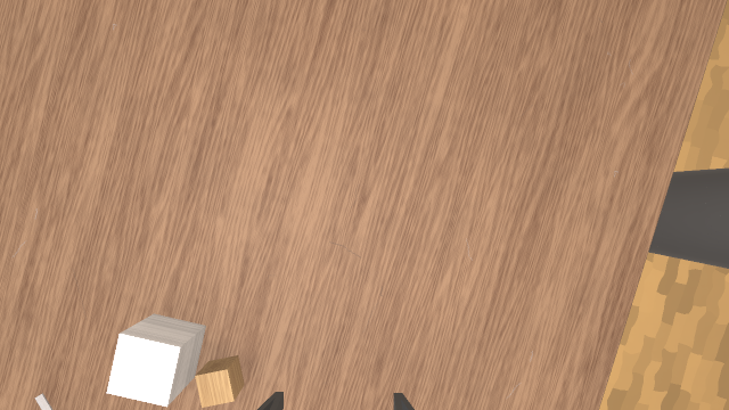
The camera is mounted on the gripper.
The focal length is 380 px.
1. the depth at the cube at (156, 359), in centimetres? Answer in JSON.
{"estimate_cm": 25.1}
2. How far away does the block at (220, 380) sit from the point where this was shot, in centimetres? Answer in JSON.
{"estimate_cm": 26.9}
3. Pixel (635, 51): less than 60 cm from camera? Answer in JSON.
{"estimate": true}
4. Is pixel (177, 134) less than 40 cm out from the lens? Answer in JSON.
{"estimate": true}
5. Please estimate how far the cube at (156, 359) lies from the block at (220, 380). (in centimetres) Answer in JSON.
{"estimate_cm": 4.6}
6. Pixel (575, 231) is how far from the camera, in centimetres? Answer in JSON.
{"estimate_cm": 29.0}
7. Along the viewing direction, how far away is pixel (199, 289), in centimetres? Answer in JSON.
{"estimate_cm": 29.1}
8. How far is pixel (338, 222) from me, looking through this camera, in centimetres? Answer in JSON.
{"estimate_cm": 29.0}
